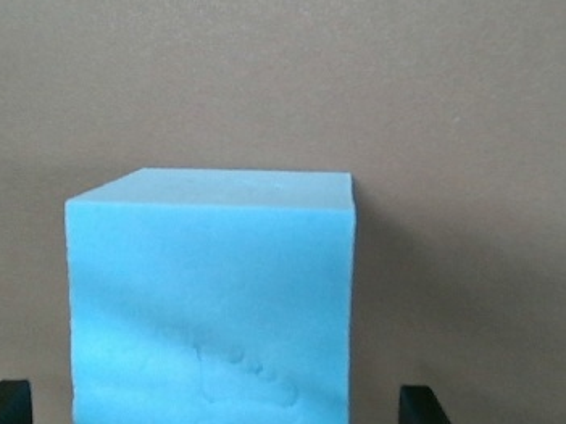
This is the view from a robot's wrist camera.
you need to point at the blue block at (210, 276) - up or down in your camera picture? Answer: Up.
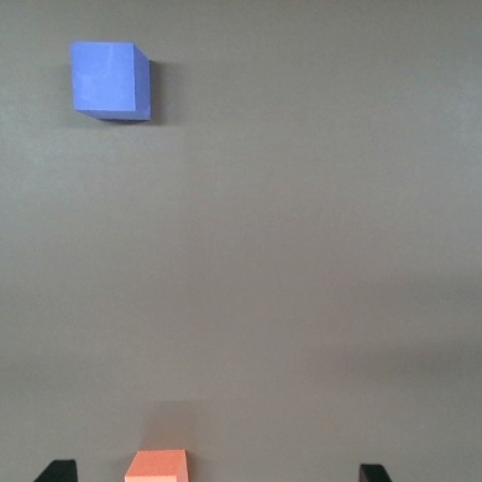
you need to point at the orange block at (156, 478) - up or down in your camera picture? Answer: Down.
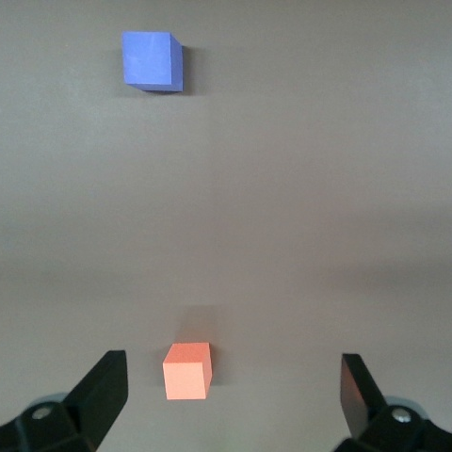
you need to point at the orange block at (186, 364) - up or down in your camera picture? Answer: Down.
